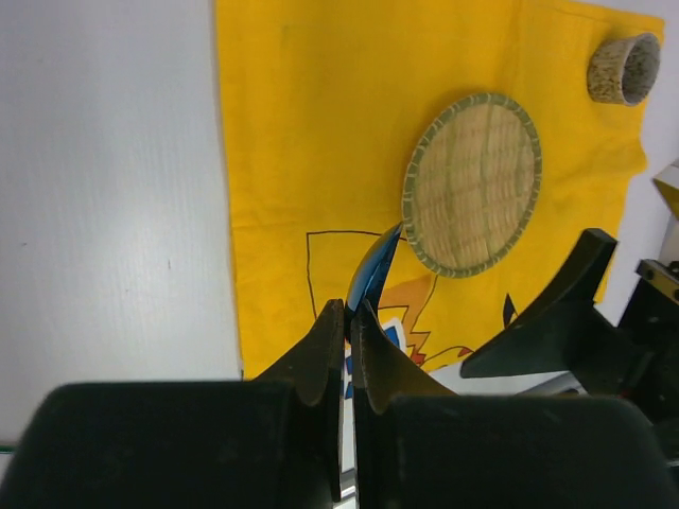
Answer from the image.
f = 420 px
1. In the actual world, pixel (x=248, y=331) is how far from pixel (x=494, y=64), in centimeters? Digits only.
32.9
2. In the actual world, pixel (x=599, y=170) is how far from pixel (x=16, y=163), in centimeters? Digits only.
58.8
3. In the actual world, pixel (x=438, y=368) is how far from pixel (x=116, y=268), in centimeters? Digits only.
35.7
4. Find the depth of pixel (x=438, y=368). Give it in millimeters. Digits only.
485
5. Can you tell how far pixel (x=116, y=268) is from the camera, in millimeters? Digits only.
283
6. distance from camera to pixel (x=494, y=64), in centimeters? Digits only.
38.4
